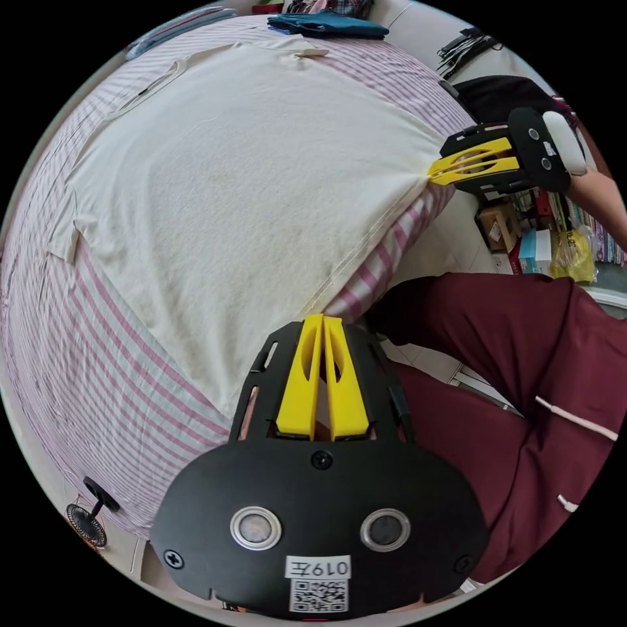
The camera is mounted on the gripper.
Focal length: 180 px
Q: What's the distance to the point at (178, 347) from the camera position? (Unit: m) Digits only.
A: 0.180
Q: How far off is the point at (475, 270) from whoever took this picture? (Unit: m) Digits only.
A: 1.130
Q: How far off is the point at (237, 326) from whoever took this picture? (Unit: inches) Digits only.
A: 7.7
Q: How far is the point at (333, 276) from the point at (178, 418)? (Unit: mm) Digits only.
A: 298
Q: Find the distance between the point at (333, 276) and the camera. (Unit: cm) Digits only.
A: 20.6
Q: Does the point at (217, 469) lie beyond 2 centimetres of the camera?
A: yes
